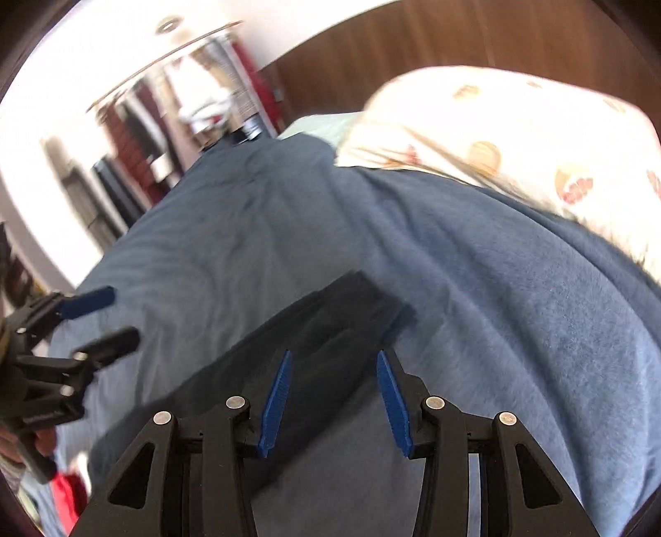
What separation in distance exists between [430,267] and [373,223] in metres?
0.11

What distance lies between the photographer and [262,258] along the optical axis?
0.38 metres

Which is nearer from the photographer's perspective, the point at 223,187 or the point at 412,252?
the point at 412,252

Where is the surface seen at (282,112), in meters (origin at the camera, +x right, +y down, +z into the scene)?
(-0.276, -0.907, 1.271)

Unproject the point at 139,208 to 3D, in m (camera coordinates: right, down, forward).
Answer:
(-1.222, -0.407, 1.272)

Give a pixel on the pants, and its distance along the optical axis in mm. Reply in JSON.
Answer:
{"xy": [314, 344], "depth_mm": 243}

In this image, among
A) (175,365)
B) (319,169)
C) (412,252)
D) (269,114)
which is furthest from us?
(269,114)

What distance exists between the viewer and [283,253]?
0.37m

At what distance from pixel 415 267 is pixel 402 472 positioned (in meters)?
0.19

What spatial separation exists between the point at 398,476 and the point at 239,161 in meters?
0.93

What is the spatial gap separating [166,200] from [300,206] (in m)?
0.95

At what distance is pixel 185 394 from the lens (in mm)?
246

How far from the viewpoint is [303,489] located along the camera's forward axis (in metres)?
0.15

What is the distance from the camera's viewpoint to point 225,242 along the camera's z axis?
0.48 metres

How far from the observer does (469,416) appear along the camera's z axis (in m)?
0.07

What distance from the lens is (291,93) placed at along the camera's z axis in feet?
3.59

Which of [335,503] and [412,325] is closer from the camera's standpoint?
[335,503]

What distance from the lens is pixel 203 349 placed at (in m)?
0.30
